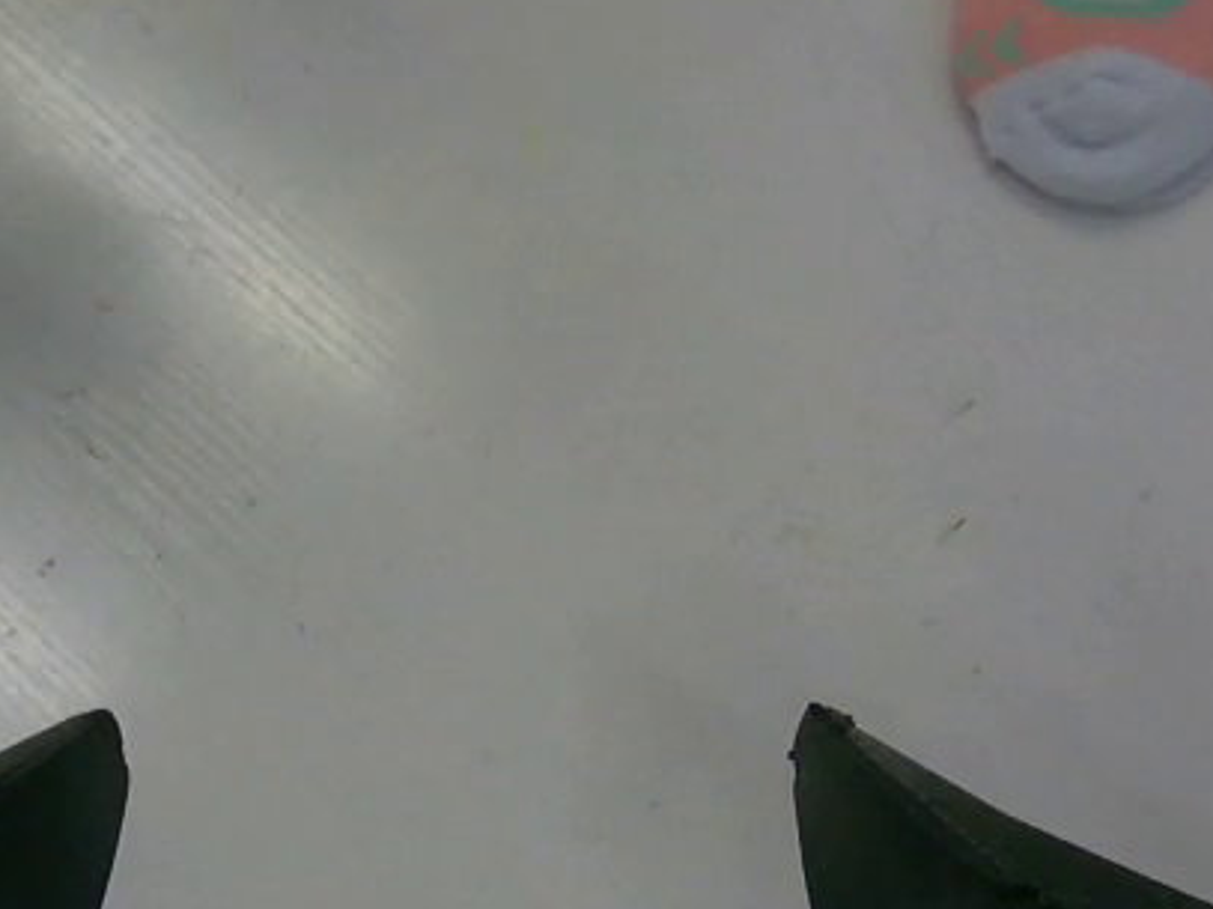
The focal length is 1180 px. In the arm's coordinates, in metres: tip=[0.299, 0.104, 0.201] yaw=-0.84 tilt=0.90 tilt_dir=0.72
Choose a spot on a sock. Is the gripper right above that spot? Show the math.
Sock: at (1116, 34)
Where the gripper would land: (473, 678)
Offset right in the image ≈ 0.180 m
Offset up in the image ≈ 0.181 m
Image right, in the arm's axes = (cos(yaw), sin(yaw)) = (cos(-0.84), sin(-0.84)) = (0.667, -0.745)
Image up, in the arm's axes = (-sin(yaw), cos(yaw)) = (0.745, 0.667)
Move = offset right * image right + offset up * image up = 0.180 * (0.667, -0.745) + 0.181 * (0.745, 0.667) = (0.255, -0.013) m
New position = tip + move = (0.299, 0.104) + (0.255, -0.013) = (0.554, 0.091) m
Length of the move = sqrt(0.255^2 + (-0.013)^2) = 0.255 m
Lined up (within 0.02 m)? 0.255 >= 0.02, so no
